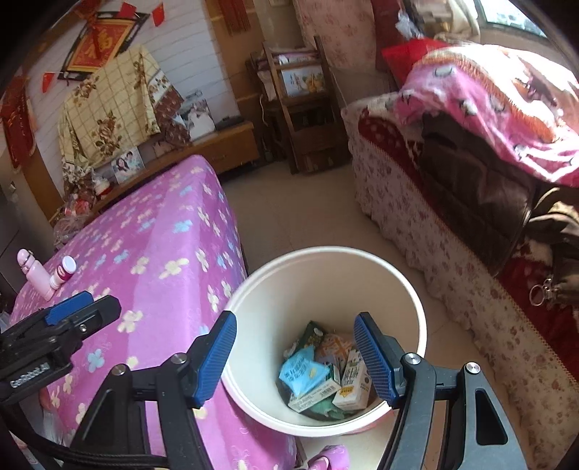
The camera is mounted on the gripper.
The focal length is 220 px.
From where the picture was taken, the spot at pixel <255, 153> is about 137.7cm away.
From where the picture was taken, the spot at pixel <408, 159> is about 44.3cm away.
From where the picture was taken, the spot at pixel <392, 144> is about 46.6cm away.
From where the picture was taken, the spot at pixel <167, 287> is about 23.6cm away.
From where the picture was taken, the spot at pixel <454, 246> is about 39.5cm away.
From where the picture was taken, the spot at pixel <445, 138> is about 29.7cm away.
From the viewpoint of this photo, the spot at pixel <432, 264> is 52.4cm away.
